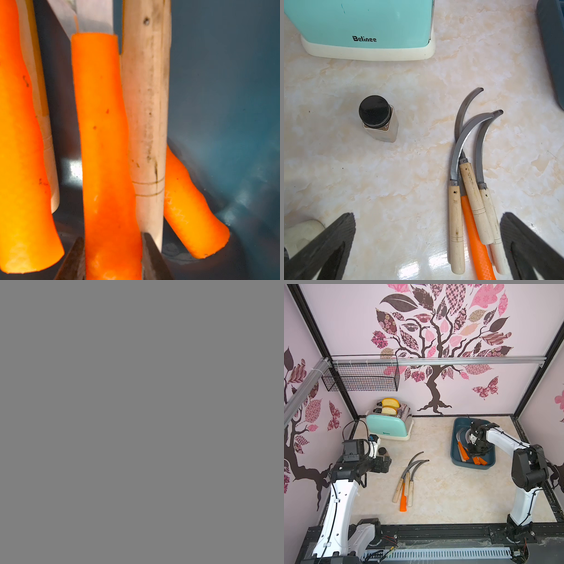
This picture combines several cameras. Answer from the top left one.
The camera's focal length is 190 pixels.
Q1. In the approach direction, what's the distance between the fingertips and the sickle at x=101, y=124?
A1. 0.8 cm

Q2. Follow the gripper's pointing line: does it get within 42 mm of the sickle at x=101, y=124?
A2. nope

